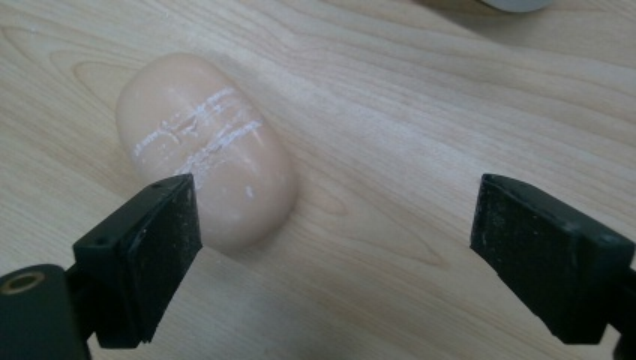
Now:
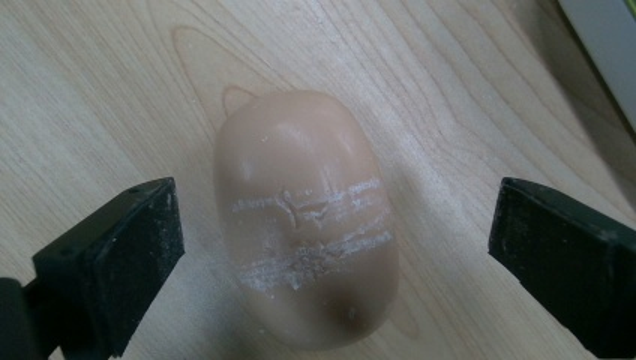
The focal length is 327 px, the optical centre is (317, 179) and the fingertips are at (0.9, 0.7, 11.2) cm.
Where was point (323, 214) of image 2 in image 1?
[195, 125]
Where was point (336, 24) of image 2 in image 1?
[180, 12]
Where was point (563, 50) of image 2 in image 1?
out of view
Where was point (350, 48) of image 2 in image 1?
[196, 22]
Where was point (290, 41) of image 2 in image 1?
[154, 38]
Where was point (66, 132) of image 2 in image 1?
[27, 172]
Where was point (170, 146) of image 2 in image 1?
[100, 149]
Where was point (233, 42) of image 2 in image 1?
[116, 58]
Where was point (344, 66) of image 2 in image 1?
[197, 36]
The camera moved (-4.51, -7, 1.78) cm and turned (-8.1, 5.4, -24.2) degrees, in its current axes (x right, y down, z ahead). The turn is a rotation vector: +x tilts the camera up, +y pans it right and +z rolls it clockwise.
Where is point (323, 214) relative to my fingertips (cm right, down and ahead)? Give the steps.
Same point in image 1: (195, 125)
Lens distortion: small
With the camera's turn undone = (195, 125) rotated by (8.1, -5.4, 24.2) degrees = (199, 18)
Shift in y = 18 - 214 = -196 px
Pixels from centre = 18 - 179 = -161 px
Depth = (focal length * move down - pixels from centre * move ahead) / shift = (327 * (-7) - (-161) * 1.78) / (-196) = (-2289 - (-286.58)) / (-196) = -2002.42 / (-196) = 10.2 cm
Right of the camera = (x - centre x) * depth / focal length = (323 - 317) * 10.2 / 327 = 0.2 cm
Down from the camera = (y - centre y) * depth / focal length = (214 - 179) * 10.2 / 327 = 1.1 cm
From the fingertips = (right, down, depth) - fingertips = (0.2, 1.1, 10.2) - (0.9, 0.7, 11.2) = (-0.7, 0.4, -1.0) cm
If I closed now, would that point be between the fingertips? yes
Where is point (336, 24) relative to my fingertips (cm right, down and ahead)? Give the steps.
Same point in image 1: (180, 12)
Lens distortion: small
With the camera's turn undone = (180, 12) rotated by (8.1, -5.4, 24.2) degrees = (231, -114)
Shift in y = -114 - 24 = -138 px
Pixels from centre = -114 - 179 = -293 px
Depth = (focal length * move down - pixels from centre * move ahead) / shift = (327 * (-7) - (-293) * 1.78) / (-138) = (-2289 - (-521.54)) / (-138) = -1767.46 / (-138) = 12.8 cm
Right of the camera = (x - centre x) * depth / focal length = (336 - 317) * 12.8 / 327 = 0.7 cm
Down from the camera = (y - centre y) * depth / focal length = (24 - 179) * 12.8 / 327 = -6.1 cm
From the fingertips = (right, down, depth) - fingertips = (0.7, -6.1, 12.8) - (0.9, 0.7, 11.2) = (-0.2, -6.8, 1.6) cm
If I closed now, would that point be between the fingertips? no
